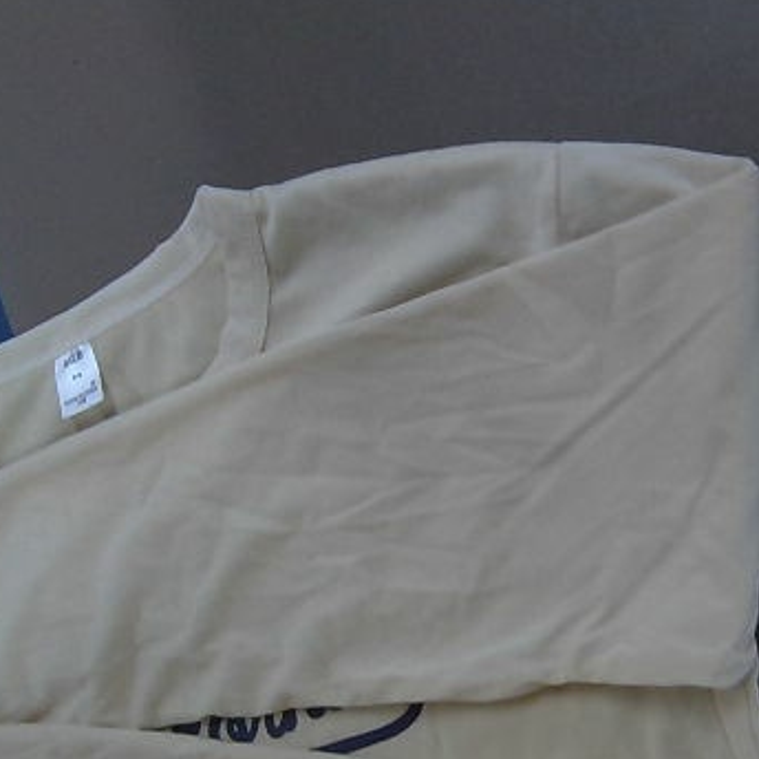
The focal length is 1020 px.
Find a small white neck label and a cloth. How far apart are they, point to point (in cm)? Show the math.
Small white neck label: pixel (78, 376), depth ~ 39.8 cm
Cloth: pixel (422, 442), depth ~ 35.7 cm
Gap across the image ~ 13.9 cm
Depth gap = 39.8 - 35.7 = 4.1 cm
Total distance = sqrt(gap across the image**2 + depth gap**2) = sqrt(13.9**2 + 4.1**2) = 14.5 cm
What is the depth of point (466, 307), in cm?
34.7
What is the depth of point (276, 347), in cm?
37.1
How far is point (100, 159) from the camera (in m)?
0.392
